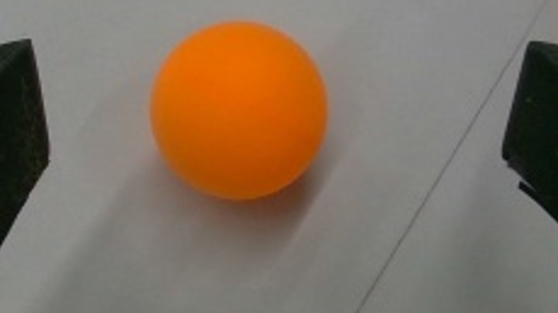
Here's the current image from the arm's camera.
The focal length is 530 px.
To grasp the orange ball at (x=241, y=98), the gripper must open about 4cm.
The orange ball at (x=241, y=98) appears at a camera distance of 10cm.
